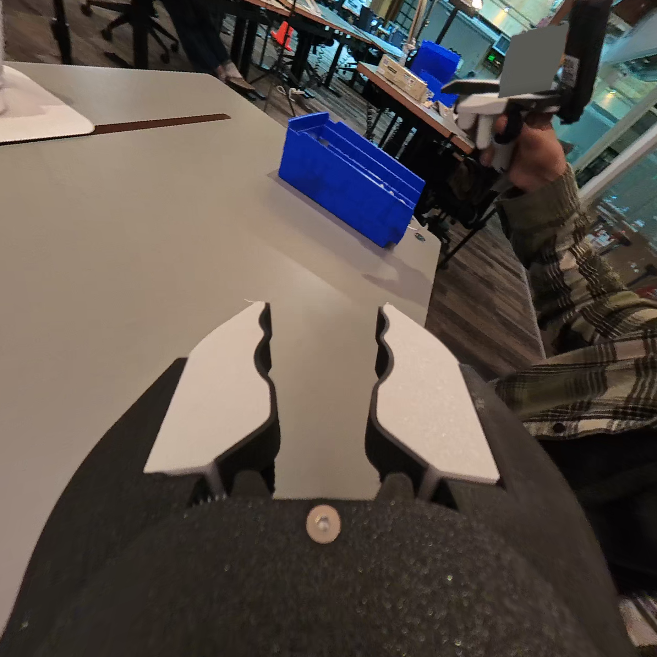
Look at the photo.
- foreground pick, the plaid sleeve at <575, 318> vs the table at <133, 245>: the table
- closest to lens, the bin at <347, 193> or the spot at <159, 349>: the spot at <159, 349>
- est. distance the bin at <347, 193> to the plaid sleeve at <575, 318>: 44.5 cm
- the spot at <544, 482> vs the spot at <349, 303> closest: the spot at <544, 482>
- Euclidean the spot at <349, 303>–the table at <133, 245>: 29.0 cm
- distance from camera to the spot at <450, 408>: 7.7 cm
